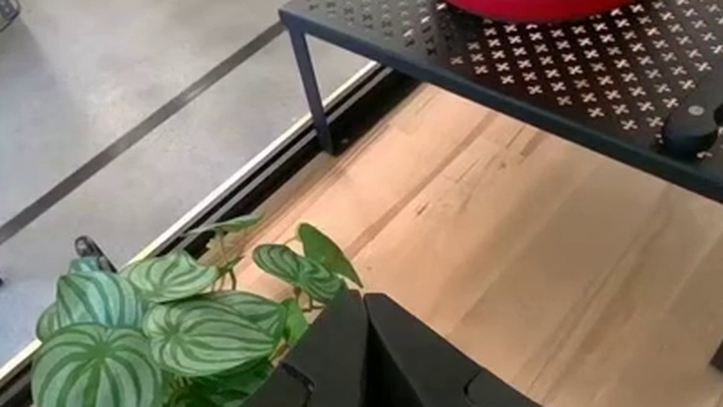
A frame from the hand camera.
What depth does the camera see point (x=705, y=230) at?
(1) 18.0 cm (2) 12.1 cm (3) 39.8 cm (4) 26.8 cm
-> 3
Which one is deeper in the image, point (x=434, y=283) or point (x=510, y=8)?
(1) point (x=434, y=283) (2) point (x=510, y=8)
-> 1
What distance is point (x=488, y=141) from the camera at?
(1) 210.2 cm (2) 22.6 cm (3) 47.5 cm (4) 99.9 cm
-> 3
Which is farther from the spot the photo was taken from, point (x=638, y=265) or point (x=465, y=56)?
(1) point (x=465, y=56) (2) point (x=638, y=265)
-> 2
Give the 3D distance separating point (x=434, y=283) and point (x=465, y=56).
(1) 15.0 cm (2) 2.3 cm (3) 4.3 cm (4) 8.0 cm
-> 1
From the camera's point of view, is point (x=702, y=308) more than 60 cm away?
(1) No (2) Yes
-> 1
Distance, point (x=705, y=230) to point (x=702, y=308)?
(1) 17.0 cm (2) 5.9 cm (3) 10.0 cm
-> 2
